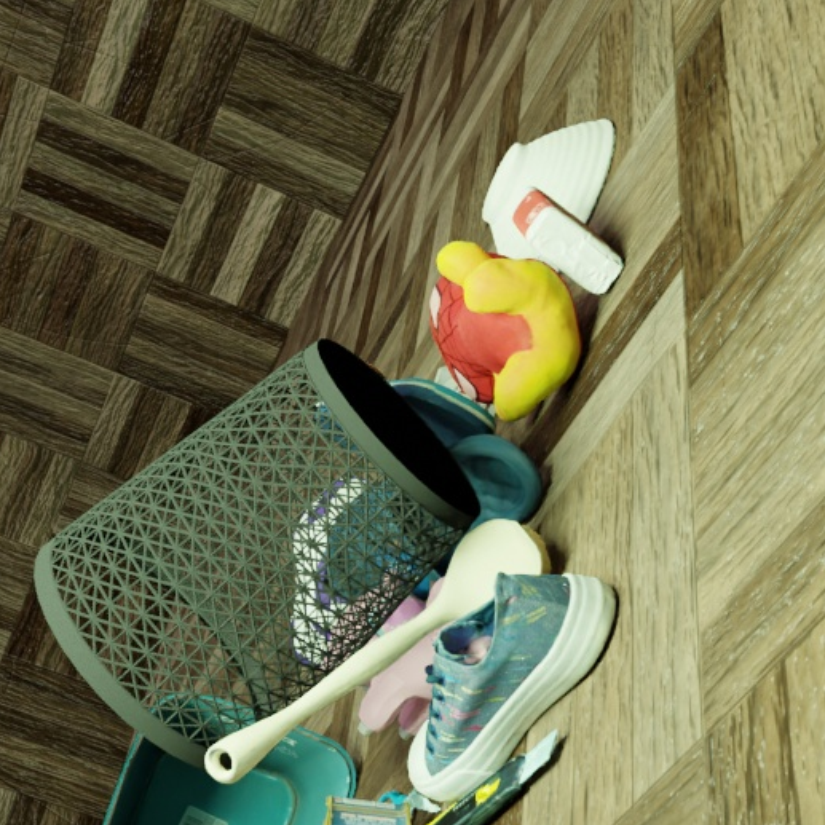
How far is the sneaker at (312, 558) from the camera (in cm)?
149.2
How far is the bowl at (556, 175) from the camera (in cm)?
132.8
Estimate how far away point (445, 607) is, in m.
0.931
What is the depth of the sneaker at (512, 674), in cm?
93.9
